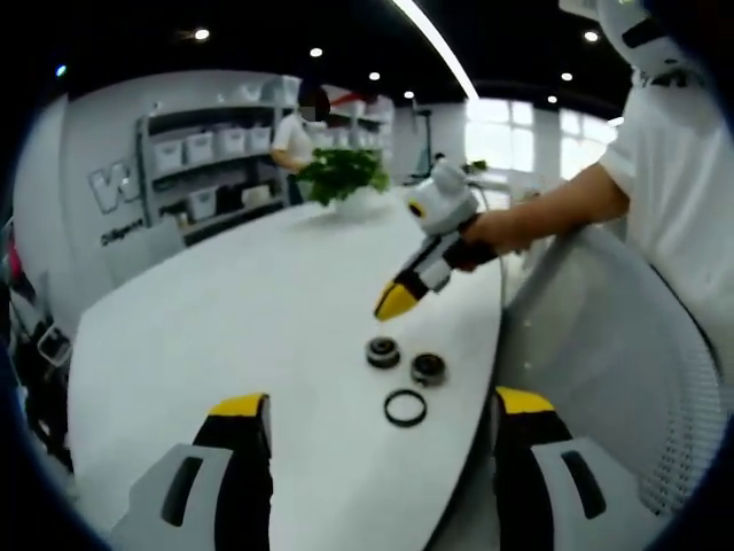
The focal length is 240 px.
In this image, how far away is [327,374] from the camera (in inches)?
10.98

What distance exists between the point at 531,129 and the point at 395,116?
9.551 feet

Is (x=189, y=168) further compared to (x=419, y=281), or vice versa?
(x=189, y=168)

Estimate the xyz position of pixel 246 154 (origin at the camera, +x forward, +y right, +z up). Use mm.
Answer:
(1828, -1209, 1187)

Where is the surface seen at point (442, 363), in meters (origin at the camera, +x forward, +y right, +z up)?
(0.260, 0.076, -0.094)

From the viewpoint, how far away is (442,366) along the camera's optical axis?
0.26m

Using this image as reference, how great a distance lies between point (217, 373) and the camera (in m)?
0.27

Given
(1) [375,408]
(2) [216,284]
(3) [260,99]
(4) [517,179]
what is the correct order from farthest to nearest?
(4) [517,179] → (3) [260,99] → (2) [216,284] → (1) [375,408]

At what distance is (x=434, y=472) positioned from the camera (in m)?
0.16

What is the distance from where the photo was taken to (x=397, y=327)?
1.157 feet

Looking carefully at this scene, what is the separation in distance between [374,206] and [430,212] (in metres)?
0.95

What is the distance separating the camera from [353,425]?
21.7 centimetres

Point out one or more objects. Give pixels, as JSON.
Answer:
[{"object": "ring", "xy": [405, 406]}]

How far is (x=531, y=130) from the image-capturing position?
3.35 metres

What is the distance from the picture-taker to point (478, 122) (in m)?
3.87

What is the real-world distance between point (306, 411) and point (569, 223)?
1.315 feet

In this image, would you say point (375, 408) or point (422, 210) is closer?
point (375, 408)

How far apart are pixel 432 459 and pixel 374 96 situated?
491.6 cm
